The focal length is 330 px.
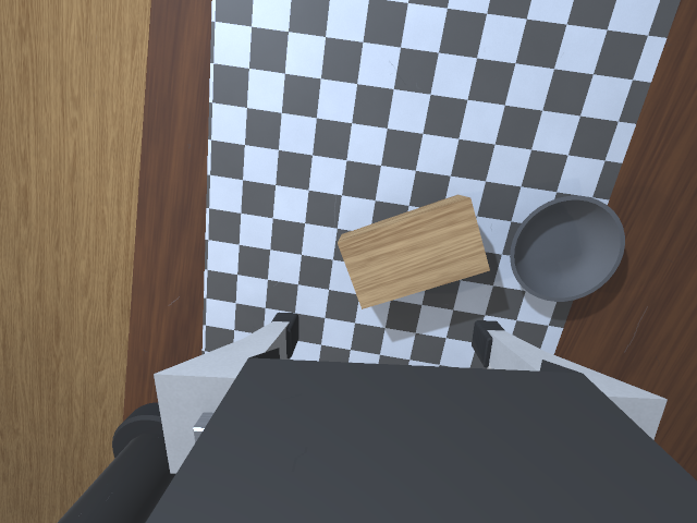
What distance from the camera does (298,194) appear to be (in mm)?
256

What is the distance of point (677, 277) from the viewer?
25.2 centimetres

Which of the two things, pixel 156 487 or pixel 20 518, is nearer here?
pixel 156 487

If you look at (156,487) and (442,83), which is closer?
(442,83)

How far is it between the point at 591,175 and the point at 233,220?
27.5cm

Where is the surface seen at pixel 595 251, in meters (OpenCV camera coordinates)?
(0.185, -0.008, 0.244)

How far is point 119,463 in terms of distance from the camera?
27.2 centimetres

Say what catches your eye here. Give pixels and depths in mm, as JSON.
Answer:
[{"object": "bowl", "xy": [567, 248], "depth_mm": 248}, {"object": "block", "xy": [414, 251], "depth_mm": 227}]

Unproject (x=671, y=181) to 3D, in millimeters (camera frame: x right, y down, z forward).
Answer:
(233, -58, 235)

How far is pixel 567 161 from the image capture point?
0.236m

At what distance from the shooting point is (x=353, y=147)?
24.4cm

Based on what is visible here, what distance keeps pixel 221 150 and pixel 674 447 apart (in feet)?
1.528

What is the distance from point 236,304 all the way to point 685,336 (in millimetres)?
373

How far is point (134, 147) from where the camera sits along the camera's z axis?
3.340 feet

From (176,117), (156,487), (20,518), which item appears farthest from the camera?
(20,518)

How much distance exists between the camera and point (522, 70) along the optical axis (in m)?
0.223

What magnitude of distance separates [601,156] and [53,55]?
1.391 m

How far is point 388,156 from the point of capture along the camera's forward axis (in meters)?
0.244
